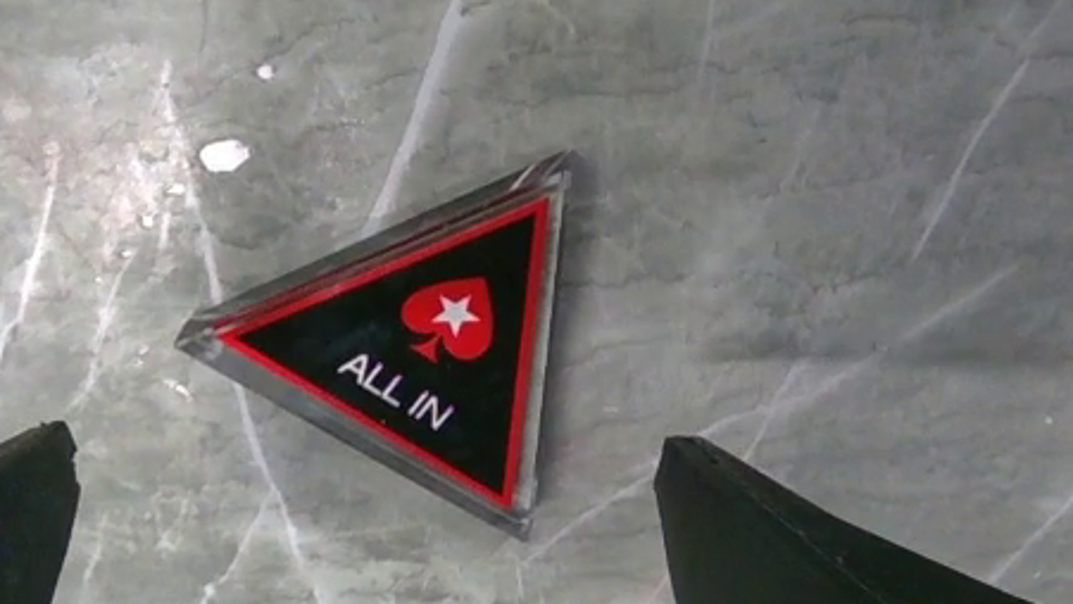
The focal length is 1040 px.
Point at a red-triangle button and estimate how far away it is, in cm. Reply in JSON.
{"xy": [415, 353], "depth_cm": 16.8}
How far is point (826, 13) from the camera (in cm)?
13.9
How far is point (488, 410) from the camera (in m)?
0.171
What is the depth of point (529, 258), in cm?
15.7
